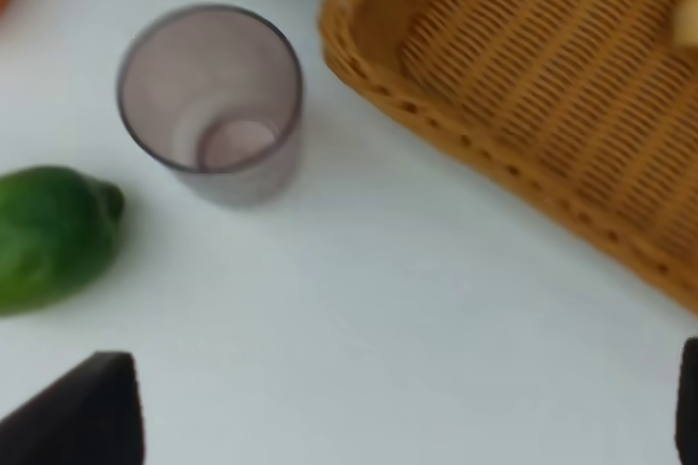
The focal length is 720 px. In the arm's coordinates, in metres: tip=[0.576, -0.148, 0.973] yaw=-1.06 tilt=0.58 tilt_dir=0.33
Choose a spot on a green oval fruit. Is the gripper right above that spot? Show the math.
Green oval fruit: at (60, 216)
Spot straight below the gripper: (334, 348)
Gap right in the picture ≈ -0.117 m
Gap up in the picture ≈ 0.057 m
Picture right, in the arm's axes = (cos(yaw), sin(yaw)) = (cos(-1.06), sin(-1.06)) = (0.489, -0.872)
Picture up, in the arm's axes = (-sin(yaw), cos(yaw)) = (0.872, 0.489)
Move = gap right * picture right + gap up * picture up = -0.117 * (0.489, -0.872) + 0.057 * (0.872, 0.489) = (-0.008, 0.130) m
New position = tip + move = (0.576, -0.148) + (-0.008, 0.130) = (0.568, -0.018) m
Length of the move = sqrt((-0.008)^2 + 0.130^2) = 0.130 m
Lined up (within 0.02 m)? 0.130 >= 0.02, so no
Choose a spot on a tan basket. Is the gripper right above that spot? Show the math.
Tan basket: at (501, 27)
Spot straight below the gripper: (334, 348)
Gap right in the picture ≈ 0.090 m
Gap up in the picture ≈ 0.173 m
Picture right, in the arm's axes = (cos(yaw), sin(yaw)) = (cos(-1.06), sin(-1.06)) = (0.489, -0.872)
Picture up, in the arm's axes = (-sin(yaw), cos(yaw)) = (0.872, 0.489)
Move = gap right * picture right + gap up * picture up = 0.090 * (0.489, -0.872) + 0.173 * (0.872, 0.489) = (0.195, 0.006) m
New position = tip + move = (0.576, -0.148) + (0.195, 0.006) = (0.771, -0.142) m
Length of the move = sqrt(0.195^2 + 0.006^2) = 0.195 m
Lined up (within 0.02 m)? 0.195 >= 0.02, so no
